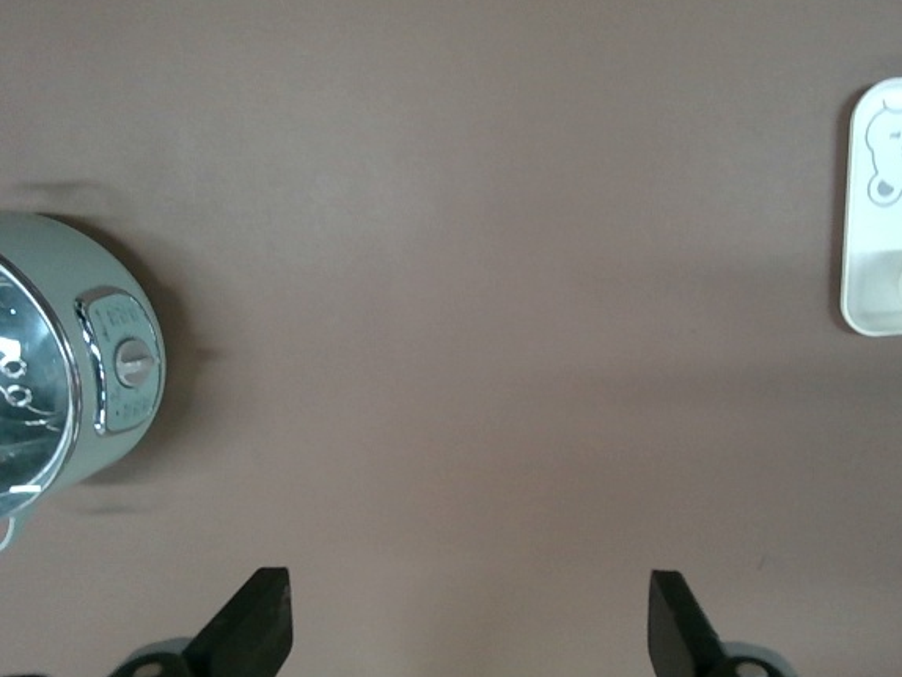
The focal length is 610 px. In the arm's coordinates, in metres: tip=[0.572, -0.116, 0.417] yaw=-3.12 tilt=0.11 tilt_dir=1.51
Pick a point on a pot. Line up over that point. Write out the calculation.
Pot: at (71, 384)
Going straight down, the gripper lands at: (500, 351)
Gap right in the image ~ -0.318 m
Gap up in the image ~ 0.005 m (measured in the arm's xy plane; from this camera angle, the point appears below the landing spot)
Image right, in the arm's axes = (cos(yaw), sin(yaw)) = (cos(-3.12), sin(-3.12)) = (-1.000, -0.022)
Image up, in the arm's axes = (-sin(yaw), cos(yaw)) = (0.022, -1.000)
Move = gap right * image right + gap up * image up = -0.318 * (-1.000, -0.022) + 0.005 * (0.022, -1.000) = (0.318, 0.002) m
New position = tip + move = (0.572, -0.116) + (0.318, 0.002) = (0.890, -0.114) m
Distance to move = sqrt(0.318**2 + 0.002**2) = 0.318 m
Already lined up (within 0.02 m)? 0.318 >= 0.02, so no
